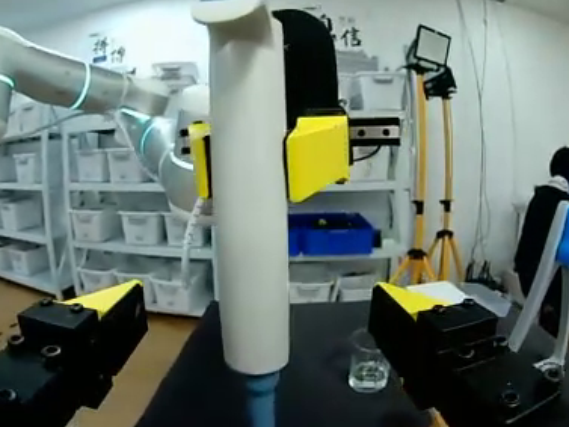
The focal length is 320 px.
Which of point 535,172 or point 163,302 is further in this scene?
point 535,172

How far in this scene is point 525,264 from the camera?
52.41 inches

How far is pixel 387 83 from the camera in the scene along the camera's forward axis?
5.648 ft

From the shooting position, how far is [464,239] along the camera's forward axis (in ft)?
7.73

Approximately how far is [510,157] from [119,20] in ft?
12.21

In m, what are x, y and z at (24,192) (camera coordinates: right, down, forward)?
(-2.510, -0.124, 2.344)

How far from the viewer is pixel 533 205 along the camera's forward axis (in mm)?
1334

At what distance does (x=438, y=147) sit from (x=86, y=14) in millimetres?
3414

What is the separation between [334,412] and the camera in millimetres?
366

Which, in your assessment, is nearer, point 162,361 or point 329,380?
point 329,380

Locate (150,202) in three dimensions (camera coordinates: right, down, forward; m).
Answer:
(-1.050, -0.067, 2.349)

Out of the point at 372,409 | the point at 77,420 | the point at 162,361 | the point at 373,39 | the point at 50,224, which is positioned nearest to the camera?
the point at 372,409

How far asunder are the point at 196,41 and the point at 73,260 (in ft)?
6.51

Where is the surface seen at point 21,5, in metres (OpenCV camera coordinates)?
(-2.431, -1.861, 1.698)

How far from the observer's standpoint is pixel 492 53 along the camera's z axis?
2.13 m

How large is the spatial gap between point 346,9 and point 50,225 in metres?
2.90

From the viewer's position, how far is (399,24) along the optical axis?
7.038 ft

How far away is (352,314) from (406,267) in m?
1.34

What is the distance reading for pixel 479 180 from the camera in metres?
2.29

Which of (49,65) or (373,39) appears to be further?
(373,39)

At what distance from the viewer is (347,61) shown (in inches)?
86.47

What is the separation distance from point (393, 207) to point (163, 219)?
1.62 m

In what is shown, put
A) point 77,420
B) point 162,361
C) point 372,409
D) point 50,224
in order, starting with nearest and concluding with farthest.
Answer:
1. point 372,409
2. point 77,420
3. point 162,361
4. point 50,224
